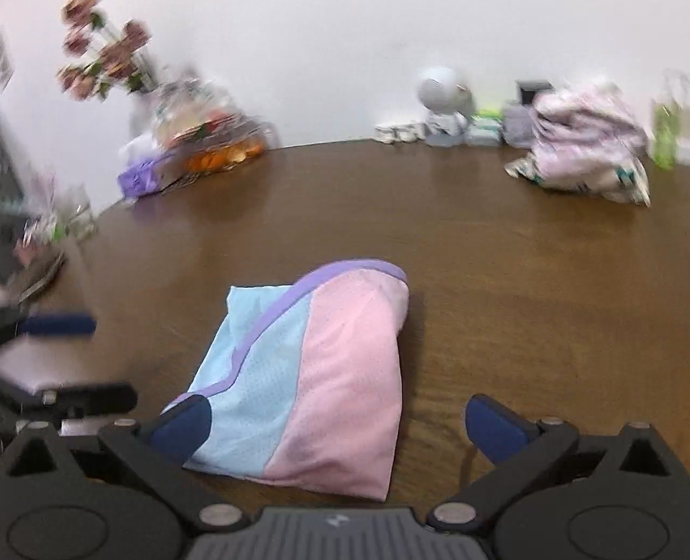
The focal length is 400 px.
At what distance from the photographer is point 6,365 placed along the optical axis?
38.9cm

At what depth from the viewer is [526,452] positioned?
7.3 cm

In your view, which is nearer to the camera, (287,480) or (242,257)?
(287,480)

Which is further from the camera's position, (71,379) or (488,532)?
(71,379)

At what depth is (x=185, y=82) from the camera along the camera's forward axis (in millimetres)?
858

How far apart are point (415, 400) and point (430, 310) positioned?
86 mm

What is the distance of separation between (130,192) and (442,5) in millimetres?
804

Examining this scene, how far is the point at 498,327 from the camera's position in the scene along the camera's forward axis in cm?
26.4

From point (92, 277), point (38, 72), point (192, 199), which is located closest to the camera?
point (92, 277)

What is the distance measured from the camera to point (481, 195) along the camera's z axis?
0.44 meters

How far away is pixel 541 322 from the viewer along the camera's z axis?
0.838 feet

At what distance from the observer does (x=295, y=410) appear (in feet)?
0.69

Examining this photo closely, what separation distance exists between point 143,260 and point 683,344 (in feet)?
2.04

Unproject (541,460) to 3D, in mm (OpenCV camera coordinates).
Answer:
(40, 36, 68)

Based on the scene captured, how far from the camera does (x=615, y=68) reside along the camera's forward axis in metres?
0.45

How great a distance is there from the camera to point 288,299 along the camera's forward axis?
25.2 cm

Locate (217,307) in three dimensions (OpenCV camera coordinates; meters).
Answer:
(-0.122, 0.026, 0.372)

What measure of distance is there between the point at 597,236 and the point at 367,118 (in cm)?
54.8

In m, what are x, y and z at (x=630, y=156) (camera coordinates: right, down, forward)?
(0.300, -0.135, 0.330)

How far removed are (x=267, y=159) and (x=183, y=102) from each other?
0.29 m

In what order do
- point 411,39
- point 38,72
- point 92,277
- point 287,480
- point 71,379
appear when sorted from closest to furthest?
point 287,480 < point 71,379 < point 92,277 < point 411,39 < point 38,72

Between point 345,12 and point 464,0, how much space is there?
0.752 ft

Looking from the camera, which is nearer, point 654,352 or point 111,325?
point 654,352
